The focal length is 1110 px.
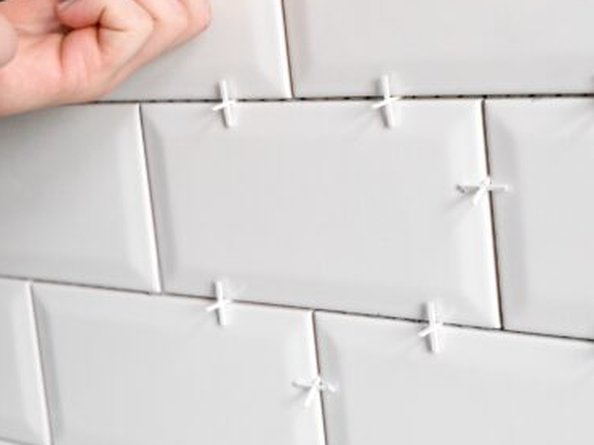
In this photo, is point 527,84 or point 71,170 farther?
point 71,170

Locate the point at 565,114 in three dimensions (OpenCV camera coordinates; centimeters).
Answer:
(14, -6, 59)

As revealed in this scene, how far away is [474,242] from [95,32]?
263mm

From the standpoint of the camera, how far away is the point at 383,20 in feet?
2.08

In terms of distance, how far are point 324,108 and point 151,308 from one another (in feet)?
0.67

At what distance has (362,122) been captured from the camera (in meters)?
0.66

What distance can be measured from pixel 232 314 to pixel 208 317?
0.07 ft

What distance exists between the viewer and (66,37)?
694 millimetres

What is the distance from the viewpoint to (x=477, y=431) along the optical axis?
664 mm

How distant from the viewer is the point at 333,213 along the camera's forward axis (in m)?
0.68

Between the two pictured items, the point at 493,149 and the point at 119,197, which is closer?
the point at 493,149

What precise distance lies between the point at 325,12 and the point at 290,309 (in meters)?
0.20

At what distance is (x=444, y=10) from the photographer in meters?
0.61

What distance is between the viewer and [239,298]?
0.74 metres

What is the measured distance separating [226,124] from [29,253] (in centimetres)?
21

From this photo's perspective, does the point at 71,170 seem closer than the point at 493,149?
No

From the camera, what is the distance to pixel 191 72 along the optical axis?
0.72 m

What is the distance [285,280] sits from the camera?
2.35 feet

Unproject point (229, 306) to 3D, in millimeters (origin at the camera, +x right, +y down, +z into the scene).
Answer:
(-44, 55, 747)

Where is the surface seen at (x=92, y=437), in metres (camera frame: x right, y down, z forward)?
(-0.15, 0.16, 0.84)

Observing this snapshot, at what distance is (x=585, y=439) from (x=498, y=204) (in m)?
0.14
